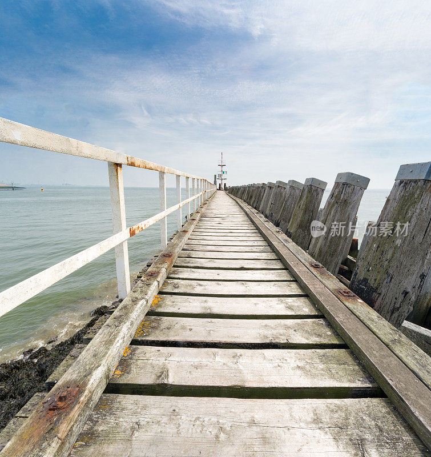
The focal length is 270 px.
What width must the gripper clear to close on the vertical railing post at (119,227)? Report lengths in metres. No need to be exact.
It's about 0.1 m across.

Actual length of the vertical railing post at (119,227), please. Report lengths in metres. No need to be exact.
It's about 1.0 m long.

Depth of the vertical railing post at (119,227) from the viewer? Report lengths in metres. No need to be exact.
It's 2.0 m away.

